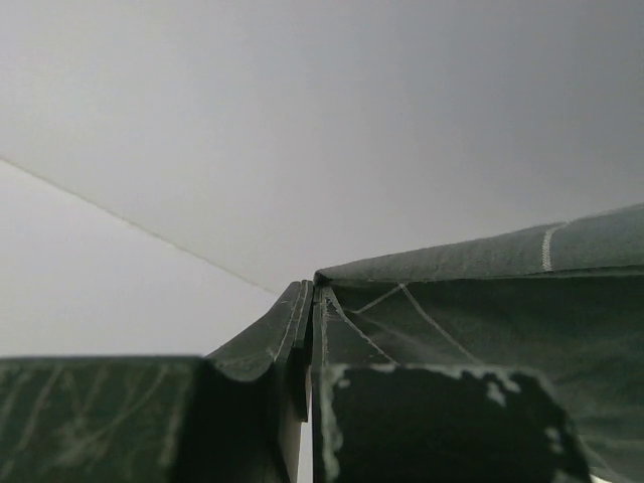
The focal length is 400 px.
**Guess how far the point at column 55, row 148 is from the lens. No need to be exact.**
approximately 399 mm

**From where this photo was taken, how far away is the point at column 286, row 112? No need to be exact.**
approximately 311 mm

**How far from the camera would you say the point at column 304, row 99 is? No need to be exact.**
approximately 299 mm

